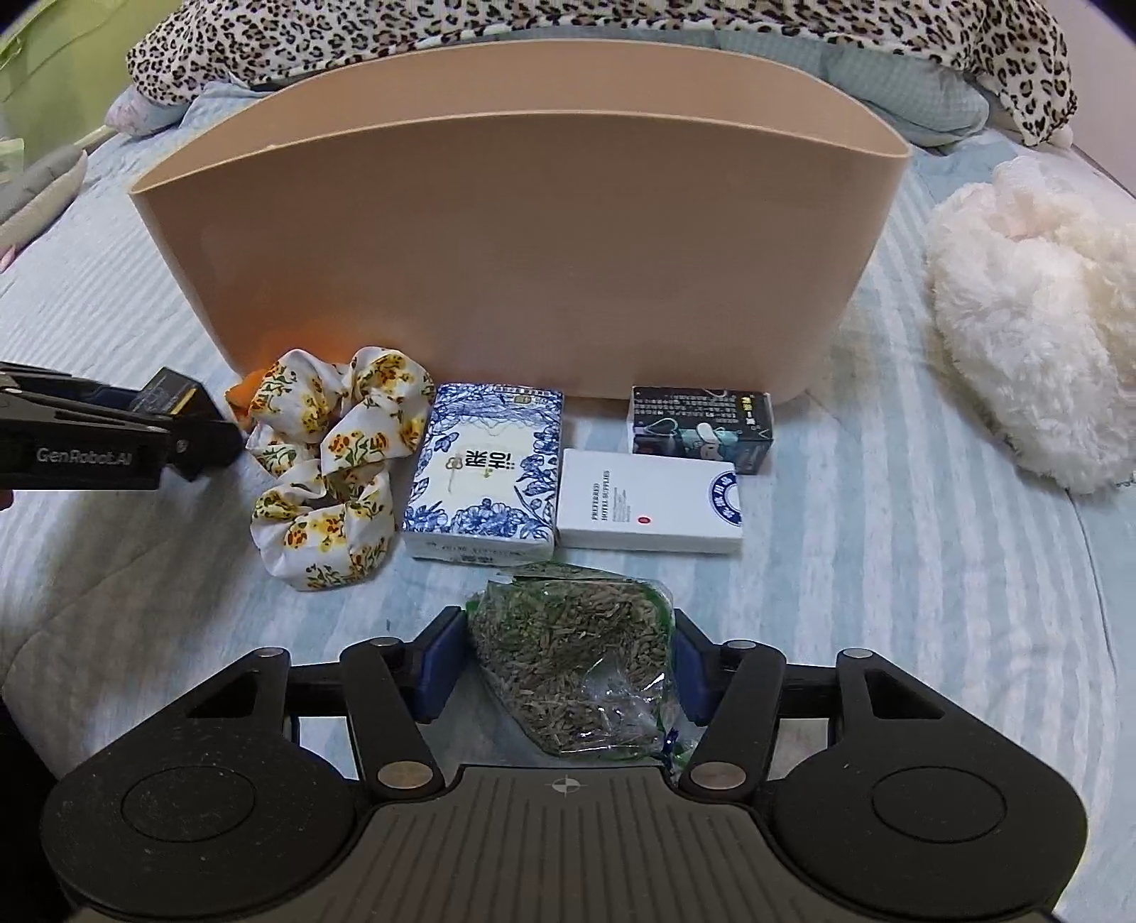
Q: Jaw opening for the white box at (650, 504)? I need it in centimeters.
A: 3.2 cm
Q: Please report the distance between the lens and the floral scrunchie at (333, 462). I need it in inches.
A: 6.1 in
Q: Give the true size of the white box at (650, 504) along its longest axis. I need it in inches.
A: 2.3 in
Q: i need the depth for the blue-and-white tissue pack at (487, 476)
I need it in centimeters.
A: 16.4 cm
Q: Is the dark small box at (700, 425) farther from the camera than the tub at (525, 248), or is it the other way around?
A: the dark small box
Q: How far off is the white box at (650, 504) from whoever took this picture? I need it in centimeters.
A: 16.7 cm
